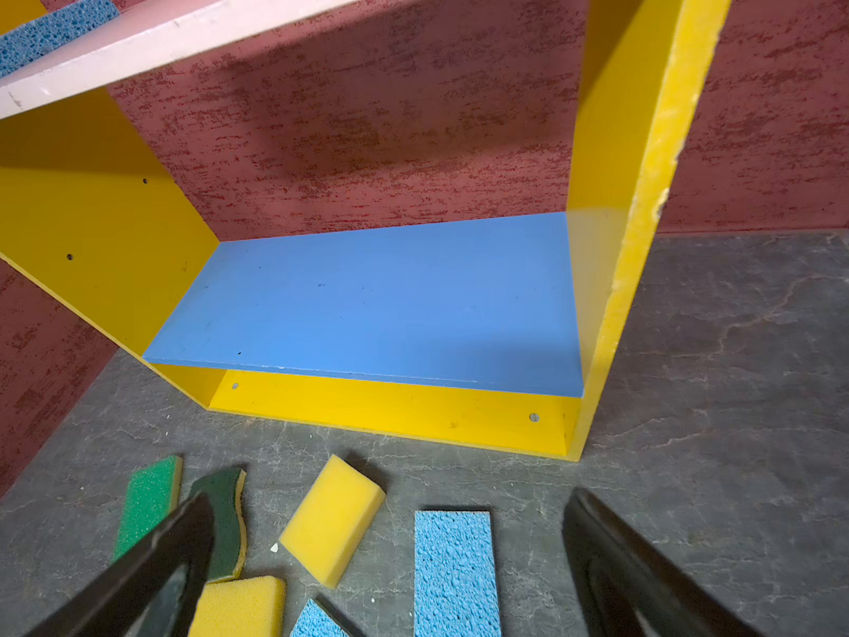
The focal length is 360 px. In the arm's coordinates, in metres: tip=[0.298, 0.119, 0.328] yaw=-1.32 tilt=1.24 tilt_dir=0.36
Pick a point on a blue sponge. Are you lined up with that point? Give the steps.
Blue sponge: at (454, 558)
Going straight down, the gripper lands at: (486, 630)
Error right in the picture ≈ -0.020 m
Error up in the picture ≈ 0.048 m
Picture right, in the arm's axes = (cos(yaw), sin(yaw)) = (cos(-1.32), sin(-1.32)) = (0.248, -0.969)
Picture up, in the arm's axes = (-sin(yaw), cos(yaw)) = (0.969, 0.248)
Move = error right × picture right + error up × picture up = -0.020 × (0.248, -0.969) + 0.048 × (0.969, 0.248) = (0.042, 0.031) m
Target = tip + move = (0.298, 0.119) + (0.042, 0.031) = (0.340, 0.150) m
Distance to move = √(0.042² + 0.031²) = 0.052 m
Lined up (within 0.02 m)? 0.052 ≥ 0.02, so no
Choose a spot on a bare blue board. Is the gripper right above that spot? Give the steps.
Bare blue board: at (433, 303)
Going straight down, the gripper lands at: (486, 630)
Error right in the picture ≈ 0.003 m
Error up in the picture ≈ 0.227 m
Picture right, in the arm's axes = (cos(yaw), sin(yaw)) = (cos(-1.32), sin(-1.32)) = (0.248, -0.969)
Picture up, in the arm's axes = (-sin(yaw), cos(yaw)) = (0.969, 0.248)
Move = error right × picture right + error up × picture up = 0.003 × (0.248, -0.969) + 0.227 × (0.969, 0.248) = (0.221, 0.053) m
Target = tip + move = (0.298, 0.119) + (0.221, 0.053) = (0.519, 0.172) m
Distance to move = √(0.221² + 0.053²) = 0.227 m
Lined up (within 0.02 m)? 0.227 ≥ 0.02, so no
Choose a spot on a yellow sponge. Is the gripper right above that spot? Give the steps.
Yellow sponge: at (330, 521)
Going straight down, the gripper lands at: (486, 630)
Error right in the picture ≈ -0.142 m
Error up in the picture ≈ 0.082 m
Picture right, in the arm's axes = (cos(yaw), sin(yaw)) = (cos(-1.32), sin(-1.32)) = (0.248, -0.969)
Picture up, in the arm's axes = (-sin(yaw), cos(yaw)) = (0.969, 0.248)
Move = error right × picture right + error up × picture up = -0.142 × (0.248, -0.969) + 0.082 × (0.969, 0.248) = (0.044, 0.158) m
Target = tip + move = (0.298, 0.119) + (0.044, 0.158) = (0.342, 0.277) m
Distance to move = √(0.044² + 0.158²) = 0.164 m
Lined up (within 0.02 m)? 0.164 ≥ 0.02, so no
